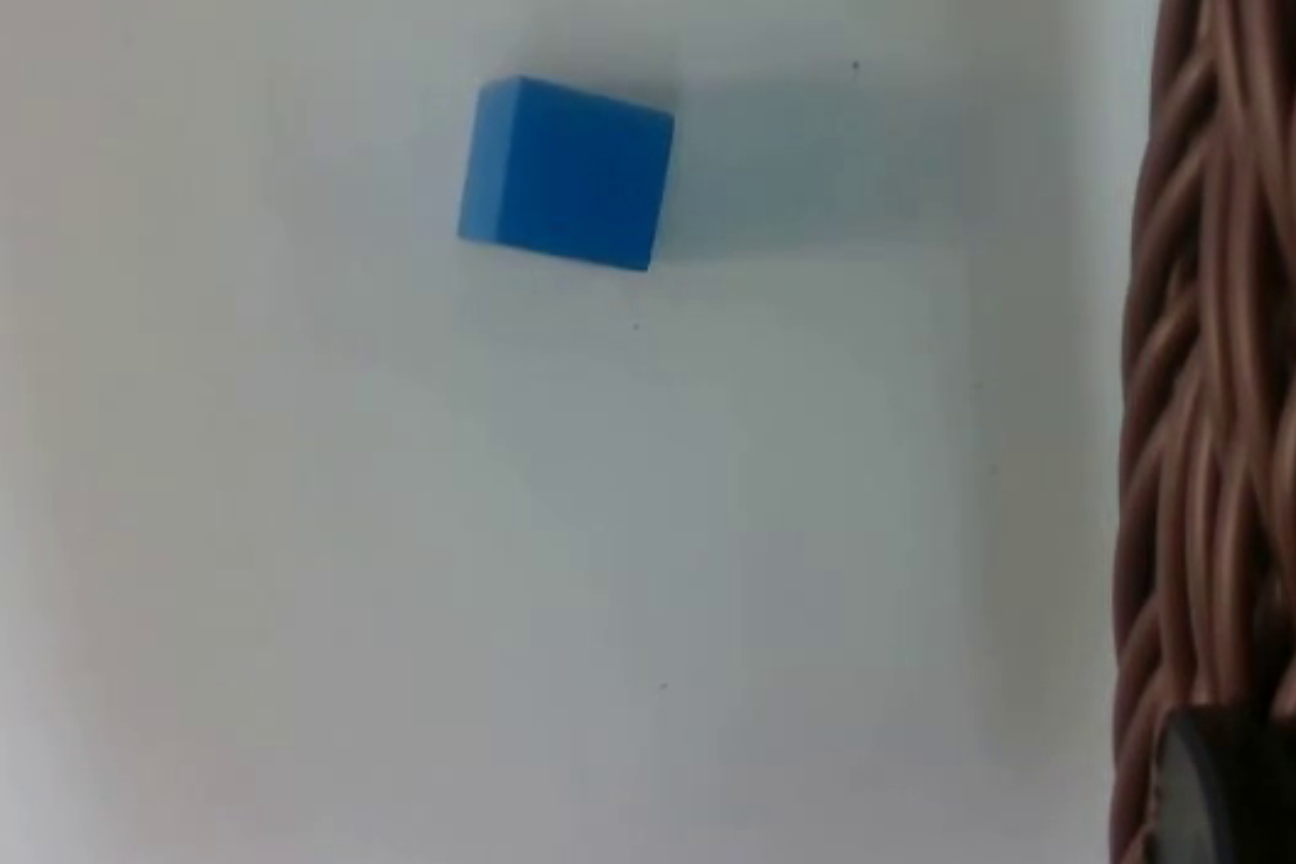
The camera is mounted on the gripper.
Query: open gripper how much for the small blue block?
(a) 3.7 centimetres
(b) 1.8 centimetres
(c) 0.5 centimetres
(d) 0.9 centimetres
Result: a
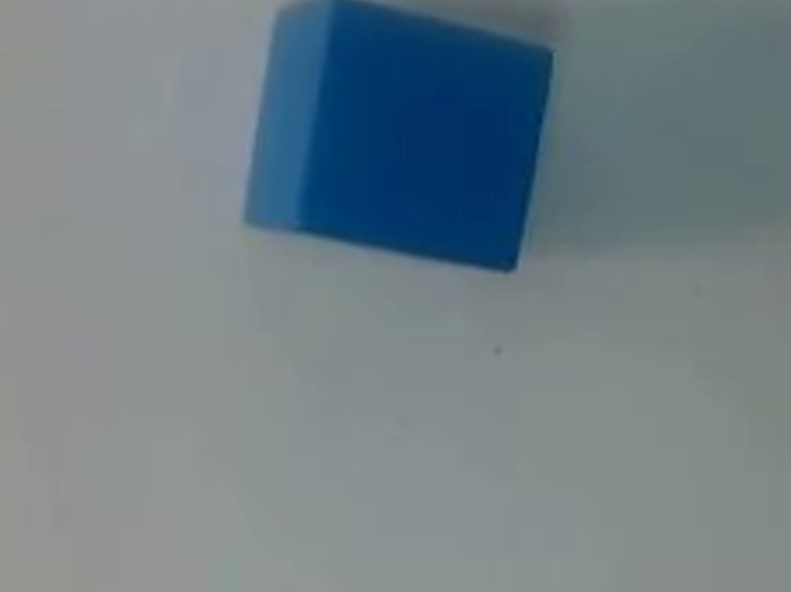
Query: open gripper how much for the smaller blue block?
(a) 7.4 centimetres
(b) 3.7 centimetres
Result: b
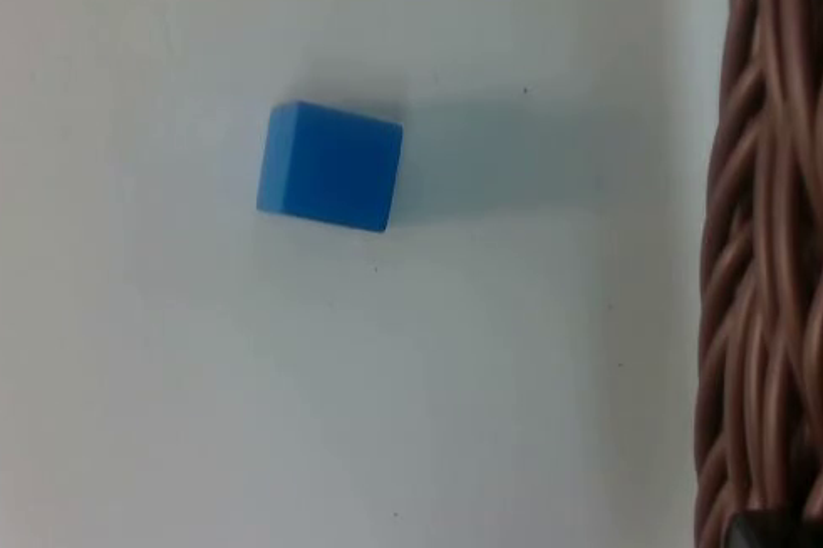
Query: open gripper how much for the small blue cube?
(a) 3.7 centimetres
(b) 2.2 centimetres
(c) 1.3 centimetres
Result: a
